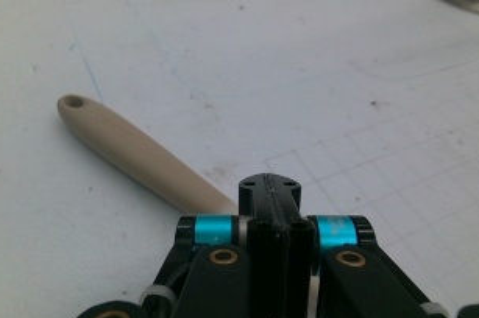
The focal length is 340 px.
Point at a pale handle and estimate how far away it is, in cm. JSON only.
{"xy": [125, 145], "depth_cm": 16.7}
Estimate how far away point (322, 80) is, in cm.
24.5
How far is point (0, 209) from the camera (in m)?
0.158
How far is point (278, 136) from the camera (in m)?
0.205
